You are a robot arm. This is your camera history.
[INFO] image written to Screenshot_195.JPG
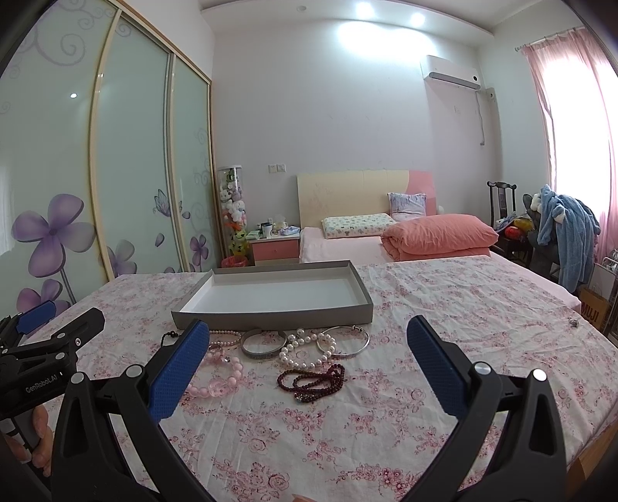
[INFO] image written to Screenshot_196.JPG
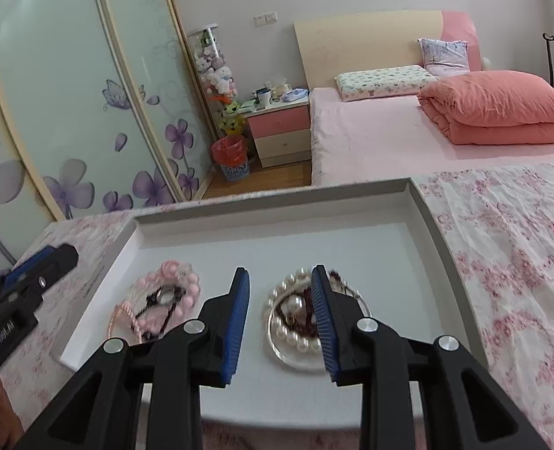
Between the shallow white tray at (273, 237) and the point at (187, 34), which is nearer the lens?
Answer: the shallow white tray at (273, 237)
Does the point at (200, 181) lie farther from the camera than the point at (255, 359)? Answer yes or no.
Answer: yes
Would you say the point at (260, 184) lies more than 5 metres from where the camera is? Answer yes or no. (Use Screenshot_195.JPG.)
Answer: no
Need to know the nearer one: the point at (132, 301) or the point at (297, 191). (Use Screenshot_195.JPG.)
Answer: the point at (132, 301)
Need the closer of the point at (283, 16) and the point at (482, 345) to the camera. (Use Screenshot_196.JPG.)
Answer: the point at (482, 345)
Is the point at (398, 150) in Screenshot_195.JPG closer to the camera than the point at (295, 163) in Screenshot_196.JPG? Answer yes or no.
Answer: no
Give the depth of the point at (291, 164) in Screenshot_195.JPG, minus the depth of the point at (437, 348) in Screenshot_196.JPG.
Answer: 2.28 metres
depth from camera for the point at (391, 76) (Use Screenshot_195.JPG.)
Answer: 2.05 metres
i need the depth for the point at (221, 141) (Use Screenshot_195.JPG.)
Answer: 2.26 metres
